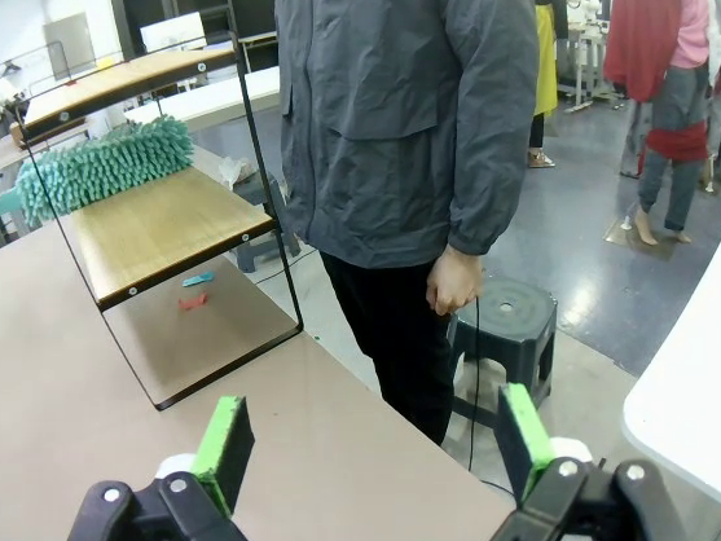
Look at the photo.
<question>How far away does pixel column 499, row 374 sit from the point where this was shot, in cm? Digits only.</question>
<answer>136.9</answer>
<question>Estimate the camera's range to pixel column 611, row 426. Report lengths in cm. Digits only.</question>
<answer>128.6</answer>
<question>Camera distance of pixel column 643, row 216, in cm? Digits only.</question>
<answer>202.0</answer>
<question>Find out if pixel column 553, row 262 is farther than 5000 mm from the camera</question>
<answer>No.</answer>
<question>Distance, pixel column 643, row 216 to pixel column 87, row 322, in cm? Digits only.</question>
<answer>232.9</answer>
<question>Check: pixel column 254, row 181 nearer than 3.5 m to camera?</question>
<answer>Yes.</answer>
